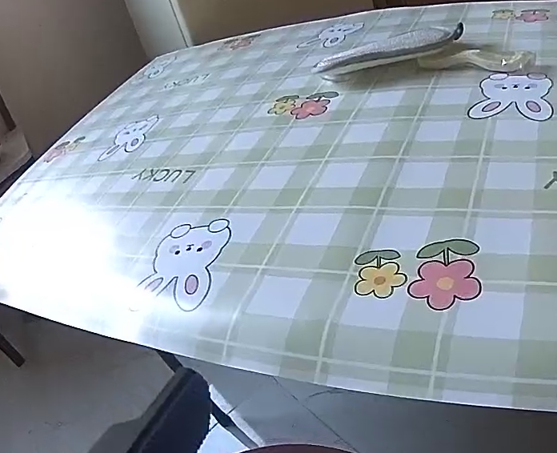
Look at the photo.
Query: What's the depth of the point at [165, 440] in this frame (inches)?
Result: About 3.7 inches
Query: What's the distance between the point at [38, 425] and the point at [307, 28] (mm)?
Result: About 1017 millimeters
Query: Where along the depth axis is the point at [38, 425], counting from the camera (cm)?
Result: About 99.8 centimeters
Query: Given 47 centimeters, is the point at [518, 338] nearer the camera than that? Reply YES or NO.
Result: YES
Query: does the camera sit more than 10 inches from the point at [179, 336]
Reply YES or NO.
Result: YES
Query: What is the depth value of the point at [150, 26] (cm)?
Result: About 114.4 centimeters
